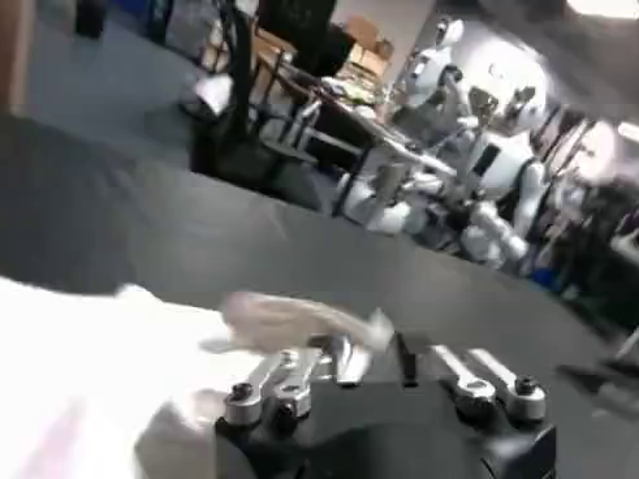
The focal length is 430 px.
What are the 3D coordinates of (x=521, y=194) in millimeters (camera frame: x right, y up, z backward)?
(944, 210, -1939)

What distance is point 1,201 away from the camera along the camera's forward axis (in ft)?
1.201

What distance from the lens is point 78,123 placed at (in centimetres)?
272.2

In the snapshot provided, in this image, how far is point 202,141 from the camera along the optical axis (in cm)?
187.8

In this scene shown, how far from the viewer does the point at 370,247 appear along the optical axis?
63.0 centimetres

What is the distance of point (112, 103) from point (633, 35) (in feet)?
18.955

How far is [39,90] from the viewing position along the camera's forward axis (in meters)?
2.891

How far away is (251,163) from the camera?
1.680 meters

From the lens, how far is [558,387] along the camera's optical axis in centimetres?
51.6

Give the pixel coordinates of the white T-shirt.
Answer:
[42, 358]

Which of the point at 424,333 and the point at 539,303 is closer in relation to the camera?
the point at 424,333

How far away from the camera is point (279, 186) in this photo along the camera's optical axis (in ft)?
5.649

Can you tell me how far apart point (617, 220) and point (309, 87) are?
9.717ft

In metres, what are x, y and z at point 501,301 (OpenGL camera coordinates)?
(0.303, -0.102, -0.690)

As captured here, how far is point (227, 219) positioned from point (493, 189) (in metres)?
1.797

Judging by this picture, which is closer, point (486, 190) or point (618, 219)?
point (486, 190)

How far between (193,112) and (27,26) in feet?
10.424

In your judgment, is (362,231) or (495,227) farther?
(495,227)
